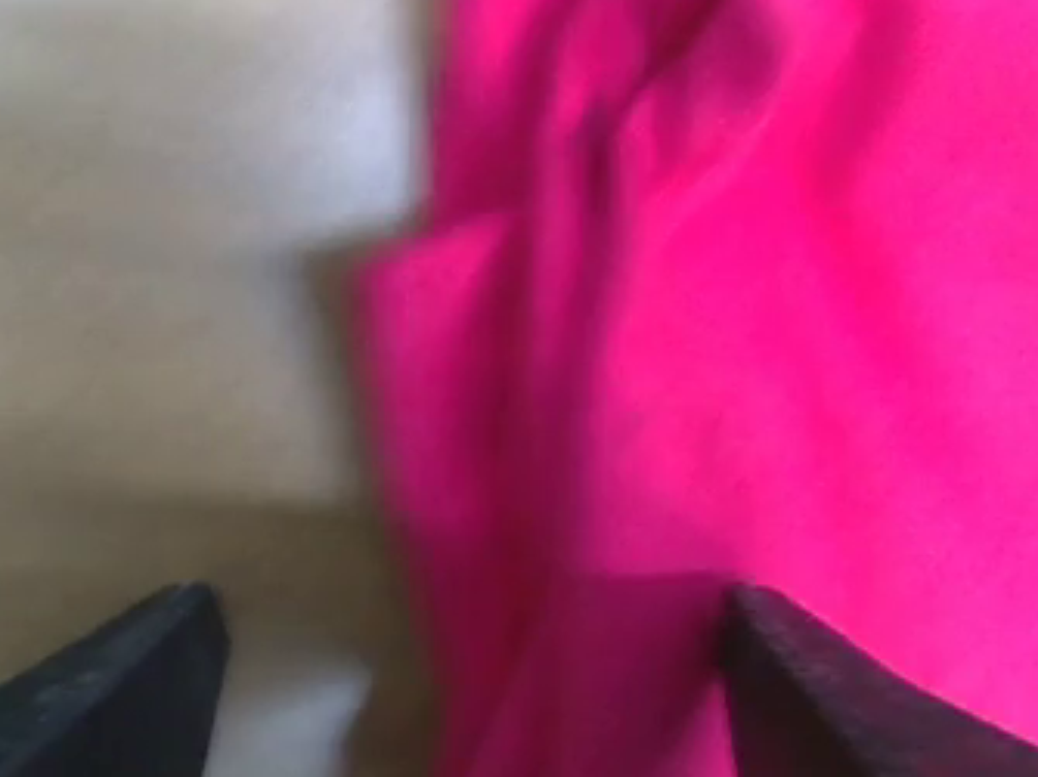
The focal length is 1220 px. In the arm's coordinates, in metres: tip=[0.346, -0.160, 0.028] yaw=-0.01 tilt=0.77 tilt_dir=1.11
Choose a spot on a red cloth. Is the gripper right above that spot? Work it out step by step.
Red cloth: at (958, 243)
Spot straight below the gripper: (458, 601)
Gap right in the image ≈ 0.066 m
Gap up in the image ≈ 0.045 m
Image right, in the arm's axes = (cos(yaw), sin(yaw)) = (cos(-0.01), sin(-0.01)) = (1.000, -0.010)
Image up, in the arm's axes = (-sin(yaw), cos(yaw)) = (0.010, 1.000)
Move = gap right × image right + gap up × image up = 0.066 × (1.000, -0.010) + 0.045 × (0.010, 1.000) = (0.066, 0.044) m
New position = tip + move = (0.346, -0.160) + (0.066, 0.044) = (0.412, -0.116) m
Distance to move = √(0.066² + 0.044²) = 0.079 m
Lined up (within 0.02 m)? 0.079 ≥ 0.02, so no
